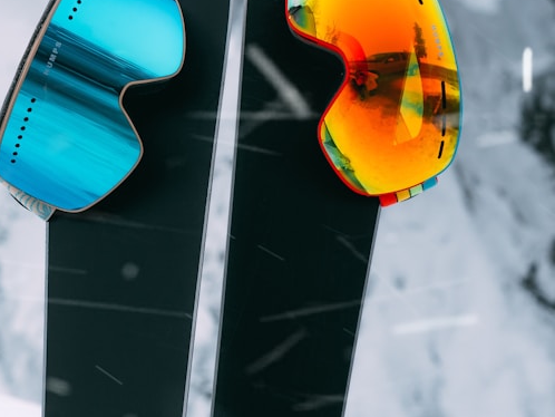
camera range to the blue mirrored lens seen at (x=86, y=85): 0.590 meters.
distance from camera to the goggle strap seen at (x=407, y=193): 0.637 meters.
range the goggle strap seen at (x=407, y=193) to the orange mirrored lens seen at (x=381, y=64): 0.094 meters.
